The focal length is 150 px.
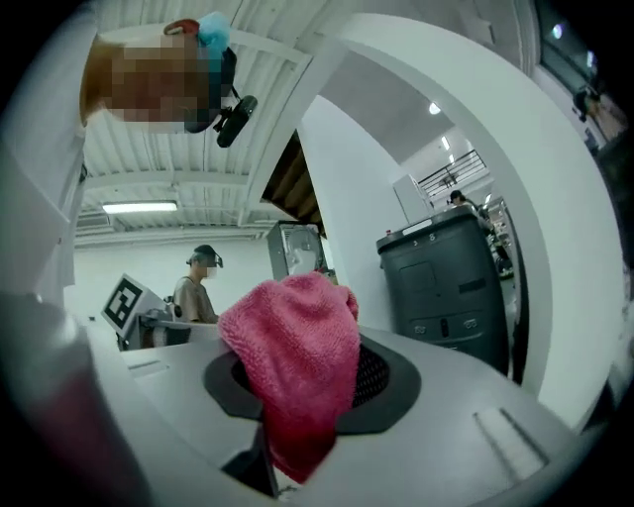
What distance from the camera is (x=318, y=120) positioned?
1.316 meters

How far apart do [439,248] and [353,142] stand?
1.727 m

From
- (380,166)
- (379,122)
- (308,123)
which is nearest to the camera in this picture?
(308,123)

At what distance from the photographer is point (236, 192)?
2265mm

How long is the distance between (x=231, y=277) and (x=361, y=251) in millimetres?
2972

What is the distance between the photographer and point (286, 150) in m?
1.755

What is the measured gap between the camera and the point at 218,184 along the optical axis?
5.810 ft

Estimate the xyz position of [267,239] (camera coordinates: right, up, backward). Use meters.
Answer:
(-0.678, 0.187, -2.045)

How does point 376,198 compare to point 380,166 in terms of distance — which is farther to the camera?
point 380,166

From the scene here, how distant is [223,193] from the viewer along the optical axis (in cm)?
218.0

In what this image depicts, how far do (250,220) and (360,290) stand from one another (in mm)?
2756

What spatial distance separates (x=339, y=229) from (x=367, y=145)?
72.55 inches

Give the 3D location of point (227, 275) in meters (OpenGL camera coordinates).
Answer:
(-1.910, -0.502, -2.931)

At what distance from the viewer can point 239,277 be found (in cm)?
306.0

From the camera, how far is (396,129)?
3.375 metres

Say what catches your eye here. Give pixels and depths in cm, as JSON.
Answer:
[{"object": "cloth", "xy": [294, 366], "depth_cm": 6.5}]

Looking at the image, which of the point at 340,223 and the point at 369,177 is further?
the point at 369,177

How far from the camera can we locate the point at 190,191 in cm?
185.2
